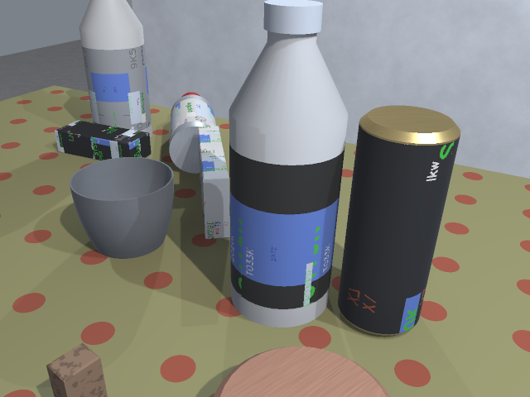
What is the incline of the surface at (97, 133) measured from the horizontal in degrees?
1

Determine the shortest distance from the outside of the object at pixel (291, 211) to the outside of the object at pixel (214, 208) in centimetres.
5

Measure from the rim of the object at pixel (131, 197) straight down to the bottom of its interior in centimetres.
5

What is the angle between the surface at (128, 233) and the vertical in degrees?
11

